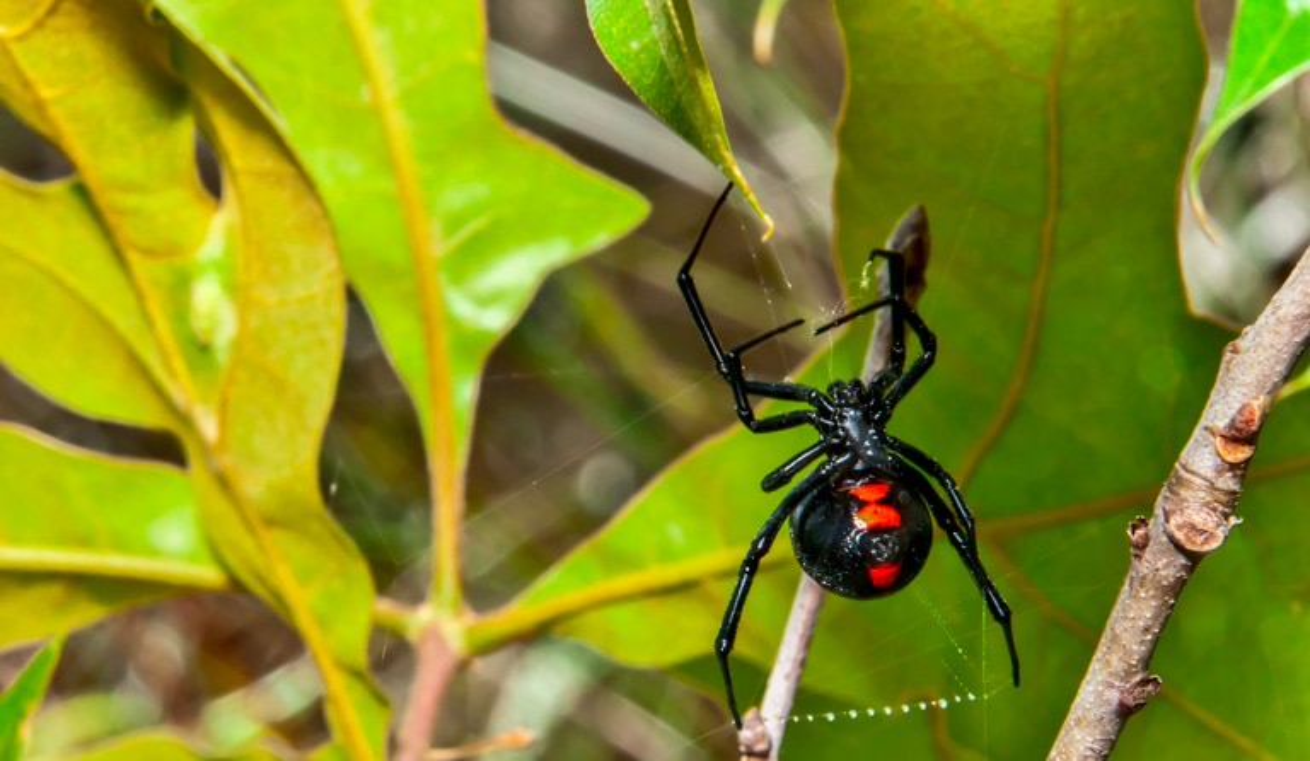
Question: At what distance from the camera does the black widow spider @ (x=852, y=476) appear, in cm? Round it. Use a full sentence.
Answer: The black widow spider @ (x=852, y=476) has a depth from the camera of 14 cm.

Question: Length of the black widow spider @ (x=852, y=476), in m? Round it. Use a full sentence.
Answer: The overall length of the black widow spider @ (x=852, y=476) works out to 0.04 m.

